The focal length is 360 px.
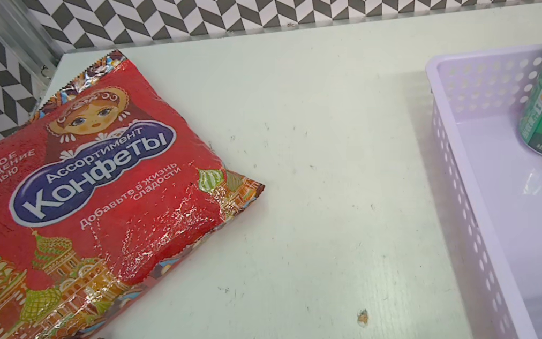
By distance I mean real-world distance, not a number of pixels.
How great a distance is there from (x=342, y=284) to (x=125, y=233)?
7.06 inches

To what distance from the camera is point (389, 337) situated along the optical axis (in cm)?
26.7

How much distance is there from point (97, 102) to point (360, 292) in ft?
1.093

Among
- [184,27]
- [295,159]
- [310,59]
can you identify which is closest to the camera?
[295,159]

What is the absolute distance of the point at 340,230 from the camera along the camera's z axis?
0.327m

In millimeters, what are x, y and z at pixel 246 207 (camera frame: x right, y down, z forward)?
(-18, 35, 367)

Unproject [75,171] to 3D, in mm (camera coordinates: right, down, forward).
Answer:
(-164, 2, 386)

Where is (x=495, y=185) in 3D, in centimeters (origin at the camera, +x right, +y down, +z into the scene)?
(21.6, 1.5, 30.8)

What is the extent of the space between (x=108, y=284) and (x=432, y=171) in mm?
287

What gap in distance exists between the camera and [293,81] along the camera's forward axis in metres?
0.457

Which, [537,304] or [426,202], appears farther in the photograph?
[426,202]

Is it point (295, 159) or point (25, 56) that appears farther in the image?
point (25, 56)

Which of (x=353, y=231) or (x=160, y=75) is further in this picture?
(x=160, y=75)

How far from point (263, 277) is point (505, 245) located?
213 mm

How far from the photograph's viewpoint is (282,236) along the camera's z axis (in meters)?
0.340

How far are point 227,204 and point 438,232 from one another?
0.188 metres

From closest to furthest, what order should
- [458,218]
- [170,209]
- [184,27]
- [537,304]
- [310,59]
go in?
[537,304]
[458,218]
[170,209]
[310,59]
[184,27]

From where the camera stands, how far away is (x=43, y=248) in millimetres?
348

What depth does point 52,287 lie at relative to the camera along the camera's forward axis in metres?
0.327

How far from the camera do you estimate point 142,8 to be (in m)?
0.540

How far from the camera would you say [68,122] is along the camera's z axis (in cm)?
43.6

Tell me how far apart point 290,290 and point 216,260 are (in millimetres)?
73

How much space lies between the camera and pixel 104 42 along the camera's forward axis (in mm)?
583
